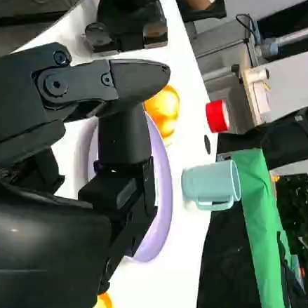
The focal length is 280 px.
The red button seen at x=216, y=116 — how wide is it in reality?
1) 1 cm
2) 6 cm
3) 3 cm
2) 6 cm
How far apart, point to point, are the plate seen at x=161, y=198 and the red button seen at x=216, y=116?
1) 46 cm
2) 160 cm
3) 25 cm
4) 86 cm
1) 46 cm
Guess the length of the red button seen at x=216, y=116.
1) 9 cm
2) 24 cm
3) 15 cm
1) 9 cm
Is the plate seen at x=161, y=198 or is the red button seen at x=216, y=116 the farther one from the camera?
1) the plate
2) the red button
2) the red button
